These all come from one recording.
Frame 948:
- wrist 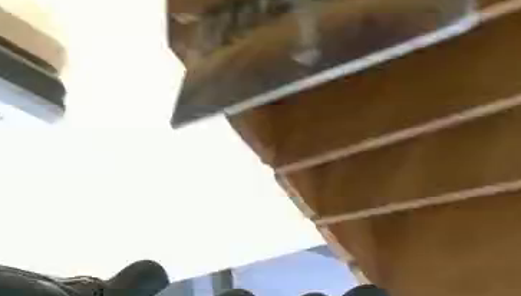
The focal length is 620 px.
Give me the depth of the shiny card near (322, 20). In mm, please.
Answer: 111mm
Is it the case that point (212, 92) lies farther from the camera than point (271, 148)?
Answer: no
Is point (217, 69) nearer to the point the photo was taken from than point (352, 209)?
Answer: yes
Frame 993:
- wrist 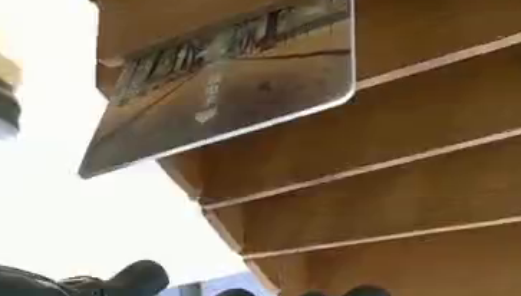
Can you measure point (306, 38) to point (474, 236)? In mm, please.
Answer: 130mm
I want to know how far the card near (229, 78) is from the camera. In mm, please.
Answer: 118mm
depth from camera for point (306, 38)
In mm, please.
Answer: 116mm
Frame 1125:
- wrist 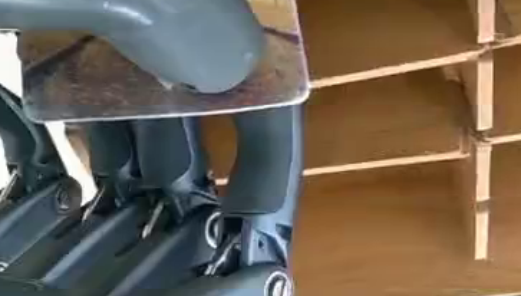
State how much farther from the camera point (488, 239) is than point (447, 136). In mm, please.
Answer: 32mm
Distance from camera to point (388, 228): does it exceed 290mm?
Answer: no
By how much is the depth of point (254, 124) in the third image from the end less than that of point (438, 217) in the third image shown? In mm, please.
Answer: 54mm
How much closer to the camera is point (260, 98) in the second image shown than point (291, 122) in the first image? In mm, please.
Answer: 66mm
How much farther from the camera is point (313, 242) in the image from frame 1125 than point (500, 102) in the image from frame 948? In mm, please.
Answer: 82mm
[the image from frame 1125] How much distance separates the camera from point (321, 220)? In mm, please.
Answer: 233mm
